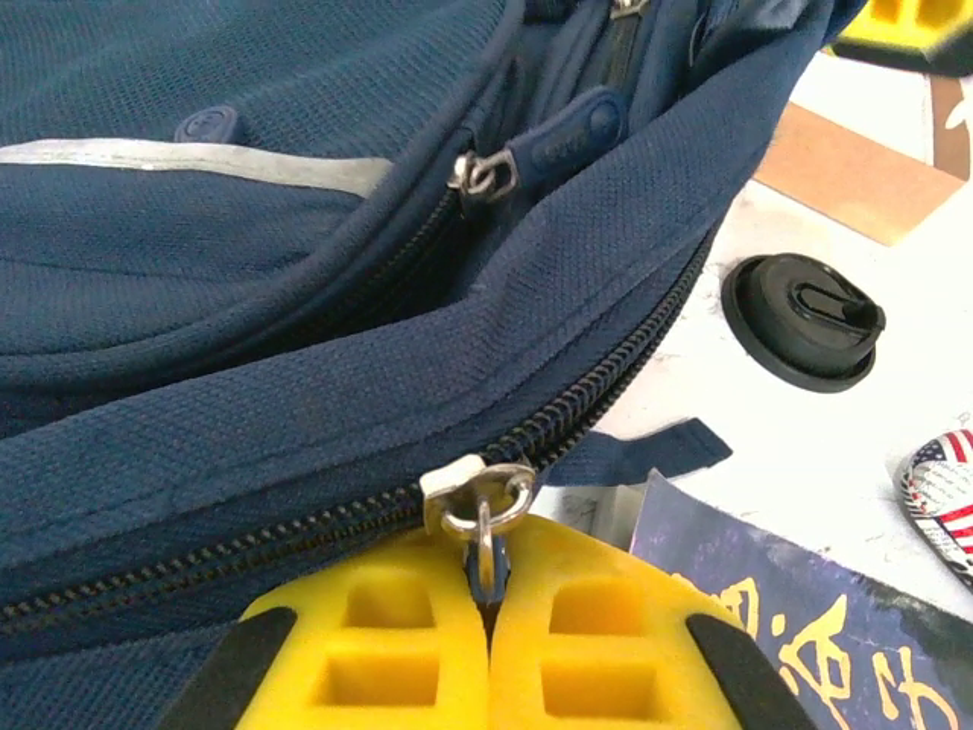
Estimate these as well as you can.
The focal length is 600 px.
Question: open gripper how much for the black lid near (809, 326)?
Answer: 9.0 centimetres.

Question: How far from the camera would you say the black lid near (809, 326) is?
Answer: 30.6 centimetres.

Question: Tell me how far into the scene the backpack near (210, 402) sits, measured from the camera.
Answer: 7.5 centimetres.

